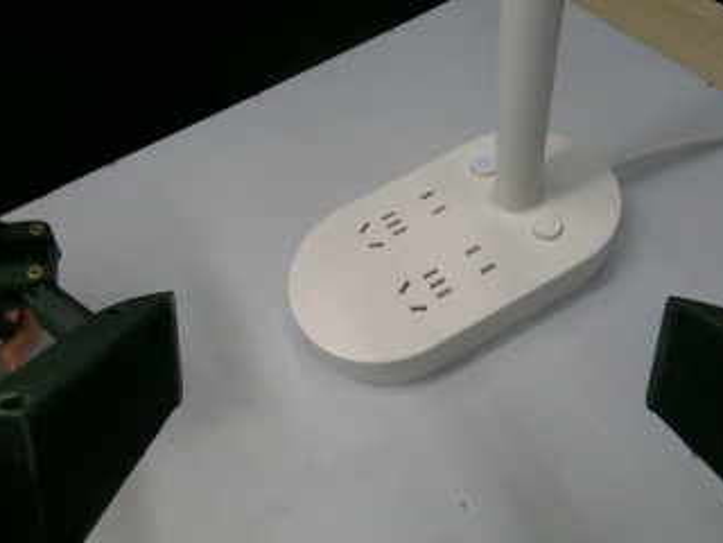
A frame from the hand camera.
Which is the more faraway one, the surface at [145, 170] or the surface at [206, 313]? the surface at [145, 170]
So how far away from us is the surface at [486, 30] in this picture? 15.1 inches
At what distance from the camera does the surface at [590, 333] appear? 9.3 inches
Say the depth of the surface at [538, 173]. 9.1 inches
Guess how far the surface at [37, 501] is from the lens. 2.3 inches
